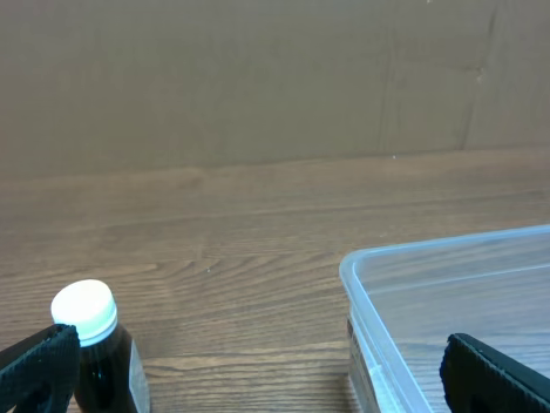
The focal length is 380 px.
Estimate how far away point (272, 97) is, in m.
0.575
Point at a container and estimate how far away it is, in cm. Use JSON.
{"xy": [528, 288], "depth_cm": 27.4}
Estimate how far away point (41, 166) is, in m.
0.612
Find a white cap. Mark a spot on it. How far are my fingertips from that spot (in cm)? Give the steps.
Where the fingertips would meet: pixel (255, 347), depth ≈ 9.5 cm
White cap: pixel (85, 309), depth ≈ 19.0 cm
Forward = object depth - fingertip depth = 19.0 - 9.5 = 9.5 cm
Right of the fingertips ≈ -8.7 cm
Down from the fingertips ≈ 1.5 cm
Straight-line distance = √(forward² + right² + down²) = √(9.5² + (-8.7)² + 1.5²) = 13.0 cm
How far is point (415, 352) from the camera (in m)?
0.290
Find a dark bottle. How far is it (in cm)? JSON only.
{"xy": [110, 388], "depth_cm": 20.3}
